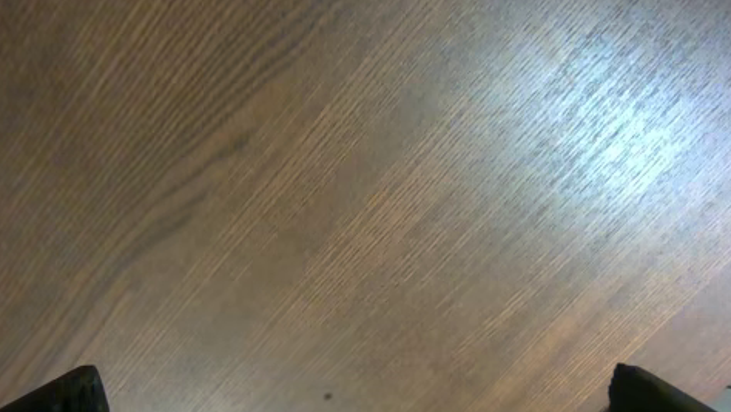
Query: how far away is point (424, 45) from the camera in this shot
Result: 24 centimetres
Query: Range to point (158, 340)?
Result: 27 centimetres
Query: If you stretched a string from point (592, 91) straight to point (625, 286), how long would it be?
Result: 13 centimetres
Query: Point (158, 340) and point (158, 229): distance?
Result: 7 centimetres
